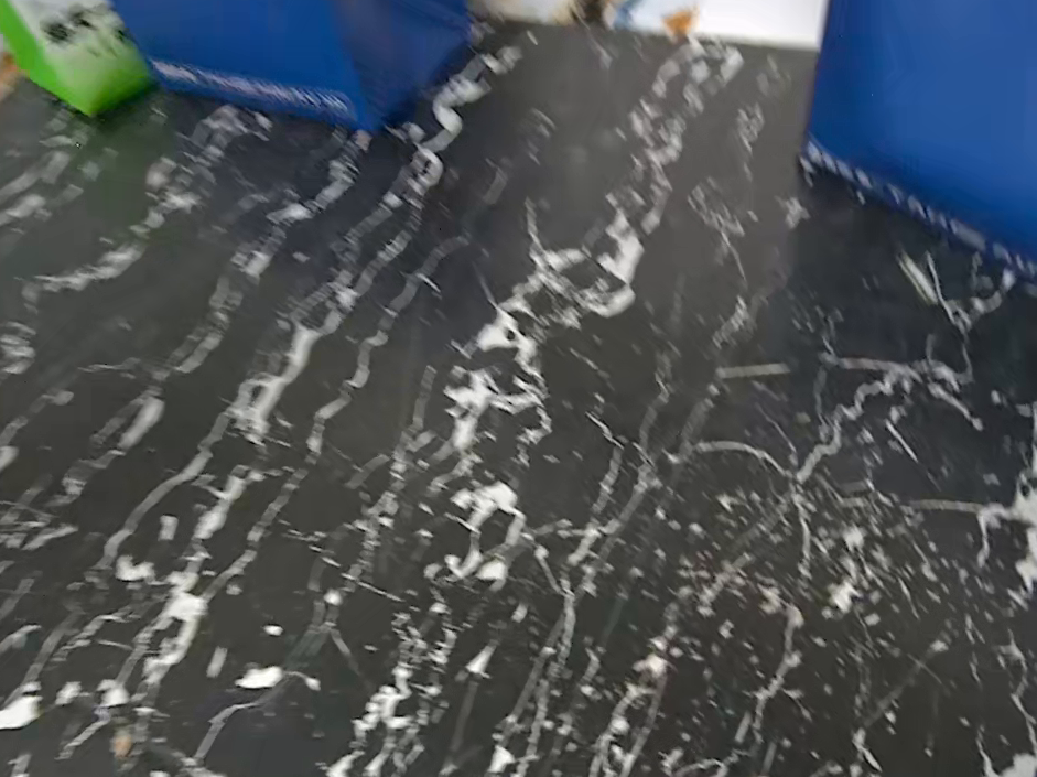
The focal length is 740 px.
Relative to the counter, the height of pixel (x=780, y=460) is 0 mm.
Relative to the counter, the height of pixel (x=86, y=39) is 41 mm.
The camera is 243 mm above the counter.
